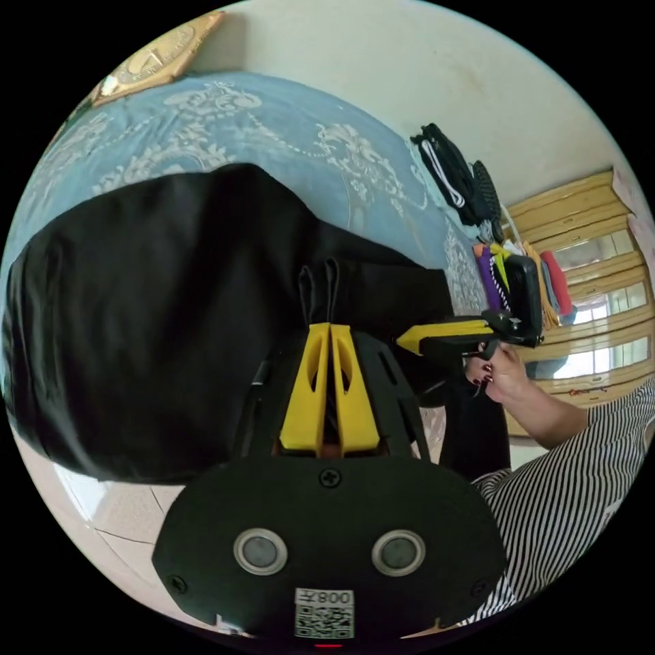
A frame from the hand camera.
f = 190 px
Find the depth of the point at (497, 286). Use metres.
0.717 metres, roughly.
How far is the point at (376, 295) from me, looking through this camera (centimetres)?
30.8 centimetres.
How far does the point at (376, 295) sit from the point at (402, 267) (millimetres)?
Around 108 millimetres.
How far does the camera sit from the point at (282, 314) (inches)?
It's about 8.9 inches away.
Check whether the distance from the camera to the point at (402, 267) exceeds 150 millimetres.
Yes
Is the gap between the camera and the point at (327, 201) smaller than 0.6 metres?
Yes
